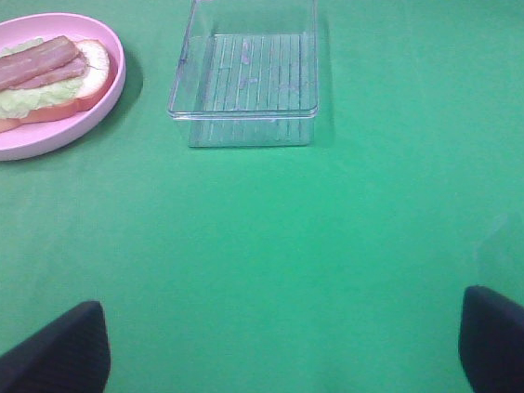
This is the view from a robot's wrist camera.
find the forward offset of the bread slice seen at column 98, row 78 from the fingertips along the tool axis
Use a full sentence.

The along-axis distance from the fingertips to the bread slice seen at column 98, row 78 works out to 389 mm.

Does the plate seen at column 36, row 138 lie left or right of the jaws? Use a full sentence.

To line up with the plate seen at column 36, row 138, the gripper must shift left.

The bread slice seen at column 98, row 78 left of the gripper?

Yes.

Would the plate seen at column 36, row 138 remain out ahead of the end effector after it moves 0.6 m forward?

No.

